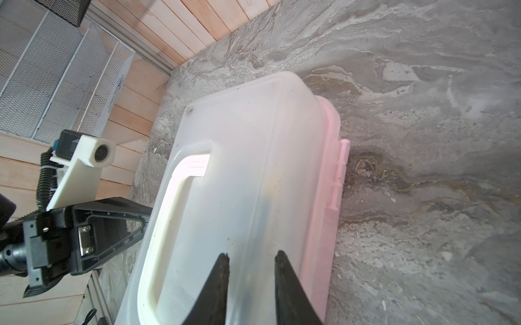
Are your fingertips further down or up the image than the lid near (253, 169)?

down

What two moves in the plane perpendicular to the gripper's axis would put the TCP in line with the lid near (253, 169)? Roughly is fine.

0 centimeters to the right, 3 centimeters up

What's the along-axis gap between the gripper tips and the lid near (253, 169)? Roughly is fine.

3 centimeters

